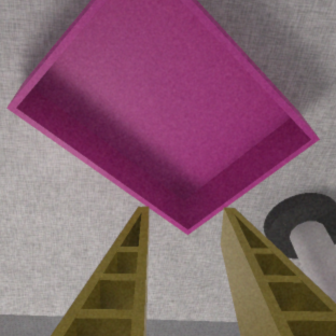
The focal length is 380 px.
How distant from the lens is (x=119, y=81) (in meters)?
0.335

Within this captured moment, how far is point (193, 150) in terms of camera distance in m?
0.383

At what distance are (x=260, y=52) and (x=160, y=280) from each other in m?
0.318

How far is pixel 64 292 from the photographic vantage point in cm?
50.8

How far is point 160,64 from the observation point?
1.077 feet

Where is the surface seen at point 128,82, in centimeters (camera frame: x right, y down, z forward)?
(-3.5, -7.7, 33.6)

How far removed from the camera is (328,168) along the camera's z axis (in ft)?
1.347

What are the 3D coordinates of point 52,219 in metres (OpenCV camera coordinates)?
(-0.132, 0.058, 0.431)

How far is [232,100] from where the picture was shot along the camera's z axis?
35.3cm

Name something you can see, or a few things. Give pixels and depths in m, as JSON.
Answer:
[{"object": "tray", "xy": [162, 100], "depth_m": 0.349}]

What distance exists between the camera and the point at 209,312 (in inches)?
21.75

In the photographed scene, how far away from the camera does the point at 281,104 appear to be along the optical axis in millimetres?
308
